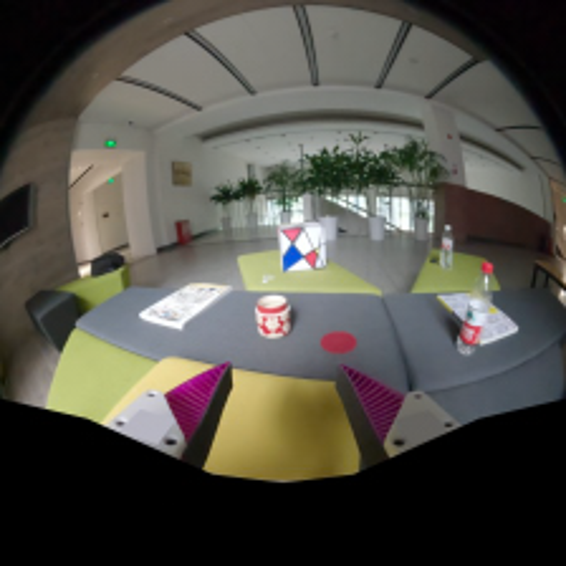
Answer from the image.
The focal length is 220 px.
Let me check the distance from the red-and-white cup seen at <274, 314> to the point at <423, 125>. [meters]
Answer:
Approximately 6.57 meters.
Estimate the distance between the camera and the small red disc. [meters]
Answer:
Approximately 0.54 meters.
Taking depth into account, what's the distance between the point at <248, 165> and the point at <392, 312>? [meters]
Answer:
Approximately 9.52 meters.
